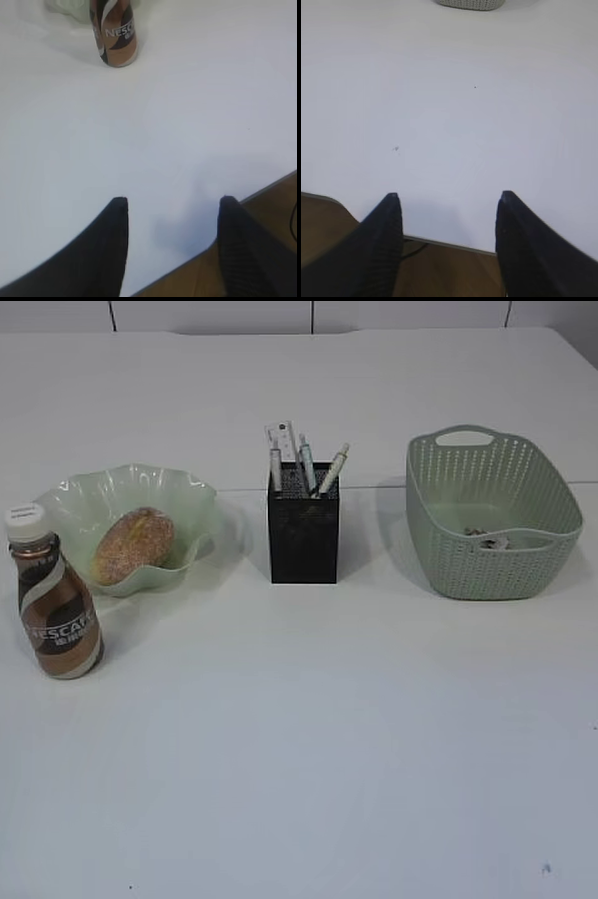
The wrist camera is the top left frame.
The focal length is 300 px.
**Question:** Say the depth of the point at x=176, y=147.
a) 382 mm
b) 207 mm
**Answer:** a

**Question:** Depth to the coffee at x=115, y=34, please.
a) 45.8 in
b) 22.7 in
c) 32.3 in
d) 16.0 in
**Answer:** d

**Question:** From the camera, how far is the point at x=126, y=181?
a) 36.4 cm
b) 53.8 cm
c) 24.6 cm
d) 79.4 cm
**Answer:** a

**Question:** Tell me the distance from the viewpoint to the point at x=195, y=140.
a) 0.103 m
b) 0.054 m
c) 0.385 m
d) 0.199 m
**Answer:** c

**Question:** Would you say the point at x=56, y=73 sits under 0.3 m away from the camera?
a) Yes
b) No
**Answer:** b

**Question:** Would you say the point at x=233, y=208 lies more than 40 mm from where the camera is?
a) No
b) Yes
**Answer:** b

